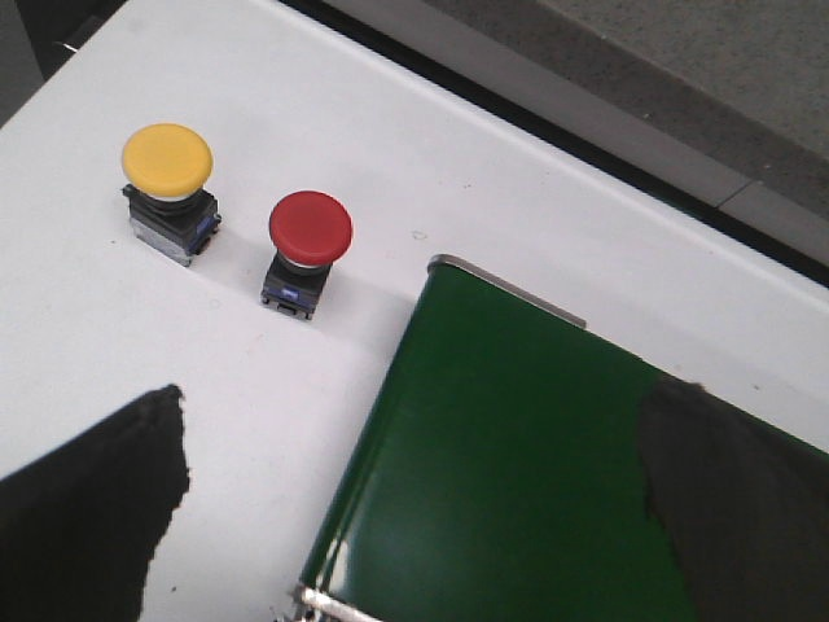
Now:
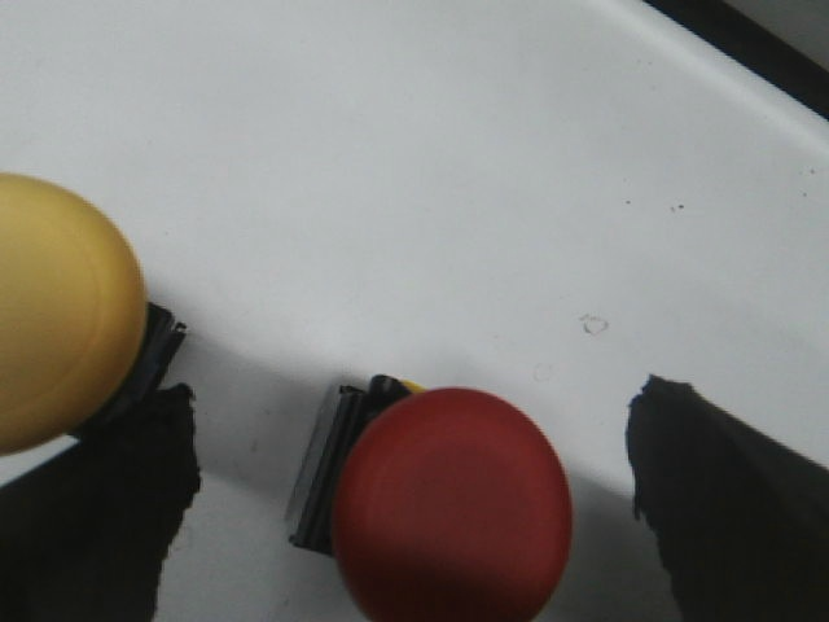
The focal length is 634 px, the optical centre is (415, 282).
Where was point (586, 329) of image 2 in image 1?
[414, 237]
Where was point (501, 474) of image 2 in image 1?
[326, 216]
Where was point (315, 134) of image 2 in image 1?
[281, 147]
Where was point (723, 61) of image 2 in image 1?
[497, 120]
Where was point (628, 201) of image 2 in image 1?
[440, 182]
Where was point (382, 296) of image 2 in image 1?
hidden
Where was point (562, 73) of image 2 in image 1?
[407, 124]
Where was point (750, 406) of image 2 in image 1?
[505, 279]
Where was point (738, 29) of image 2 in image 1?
[504, 104]
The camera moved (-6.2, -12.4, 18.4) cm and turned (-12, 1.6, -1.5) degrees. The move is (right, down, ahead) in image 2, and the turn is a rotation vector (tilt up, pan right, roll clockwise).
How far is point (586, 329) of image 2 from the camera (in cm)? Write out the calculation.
In image 1: (414, 237)
Lens distortion: small
Without the rotation = (414, 237) rotated by (12, -1.6, 1.5) degrees = (399, 99)
Parallax in y = 99 - 329 = -230 px
Pixels from centre = 99 - 282 = -183 px
Depth = (focal length * move down - pixels from centre * move ahead) / parallax = (634 * (-12.4) - (-183) * 18.4) / (-230) = (-7861.6 - (-3367.2)) / (-230) = -4494.4 / (-230) = 19.5 cm
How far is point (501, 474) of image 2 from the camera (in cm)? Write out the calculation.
In image 1: (326, 216)
Lens distortion: small
Without the rotation = (326, 216) rotated by (12, -1.6, 1.5) degrees = (307, 73)
Parallax in y = 73 - 474 = -401 px
Pixels from centre = 73 - 282 = -209 px
Depth = (focal length * move down - pixels from centre * move ahead) / parallax = (634 * (-12.4) - (-209) * 18.4) / (-401) = (-7861.6 - (-3845.6)) / (-401) = -4016 / (-401) = 10.0 cm
